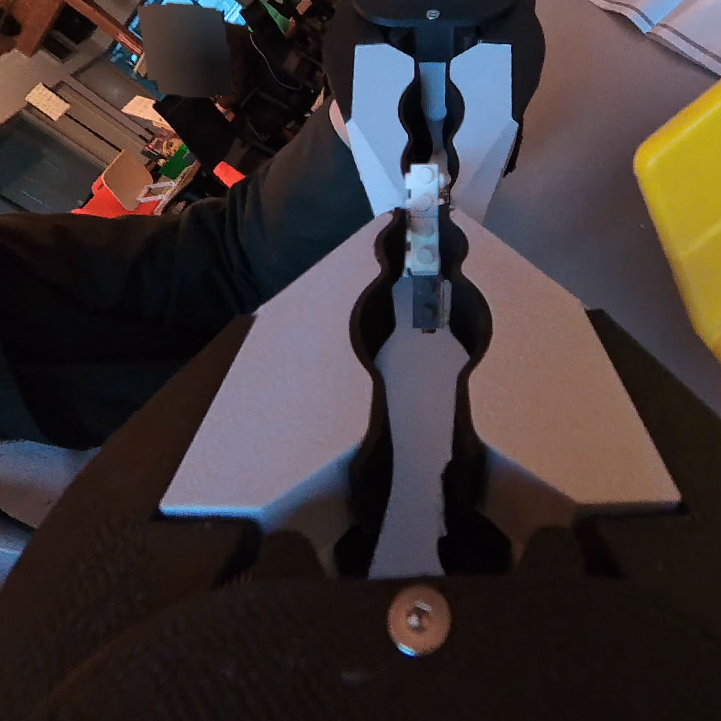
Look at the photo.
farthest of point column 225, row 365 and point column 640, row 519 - Point column 225, row 365.
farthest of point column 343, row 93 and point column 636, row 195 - Point column 636, row 195.
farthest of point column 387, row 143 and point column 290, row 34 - Point column 290, row 34.
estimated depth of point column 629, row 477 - 6.8 centimetres.
